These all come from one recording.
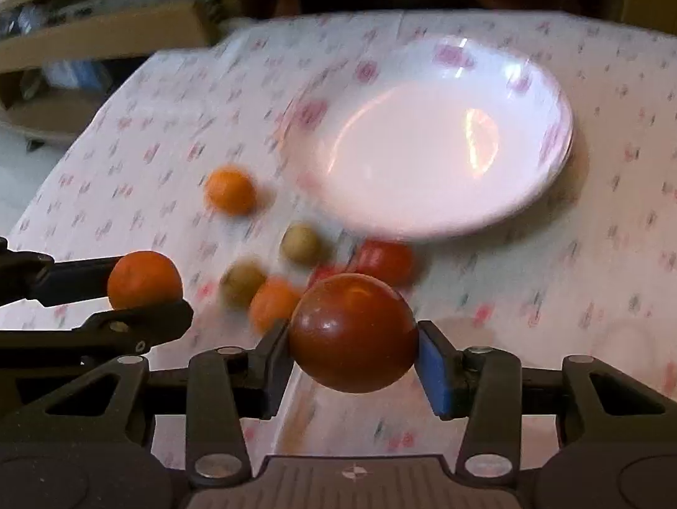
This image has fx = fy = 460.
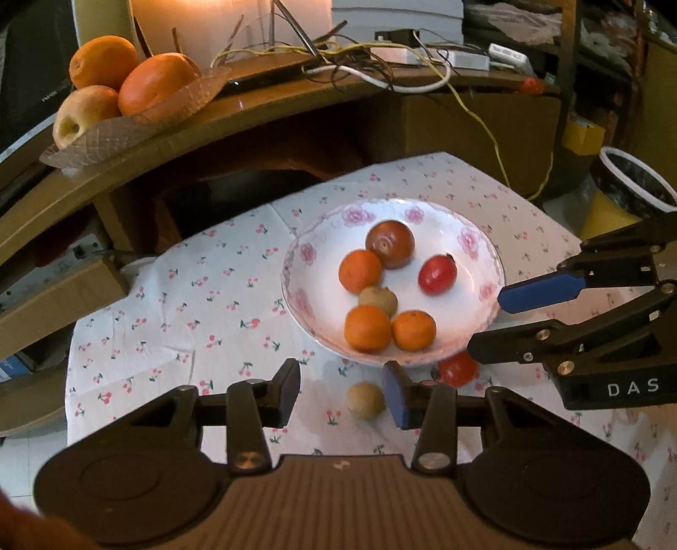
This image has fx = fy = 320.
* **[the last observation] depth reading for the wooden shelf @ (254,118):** 287 mm
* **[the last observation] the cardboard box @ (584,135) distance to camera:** 726 mm
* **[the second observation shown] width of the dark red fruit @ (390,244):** 42 mm
